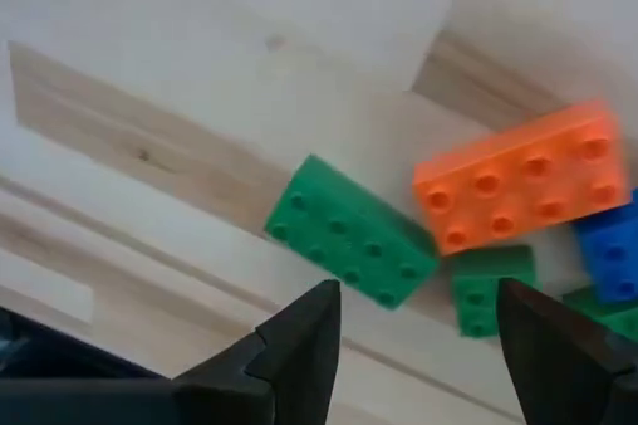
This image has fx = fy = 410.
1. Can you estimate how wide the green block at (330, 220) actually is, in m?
roughly 0.034 m
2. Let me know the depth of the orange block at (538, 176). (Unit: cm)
roughly 12.9 cm
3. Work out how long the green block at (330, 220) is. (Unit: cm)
roughly 6.3 cm
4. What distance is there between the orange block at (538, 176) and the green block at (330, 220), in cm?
roughly 7.5 cm
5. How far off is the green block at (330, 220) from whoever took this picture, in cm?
roughly 15.5 cm
